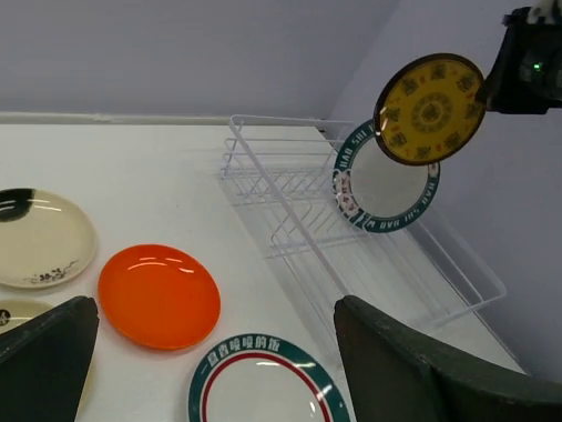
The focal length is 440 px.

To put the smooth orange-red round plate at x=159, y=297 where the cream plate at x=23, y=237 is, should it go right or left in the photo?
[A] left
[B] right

[A] left

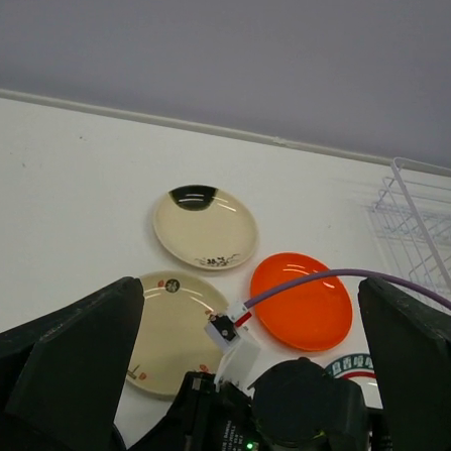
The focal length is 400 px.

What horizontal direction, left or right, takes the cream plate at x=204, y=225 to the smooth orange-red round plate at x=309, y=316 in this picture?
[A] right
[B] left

[A] right

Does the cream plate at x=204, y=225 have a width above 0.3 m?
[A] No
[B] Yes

[A] No

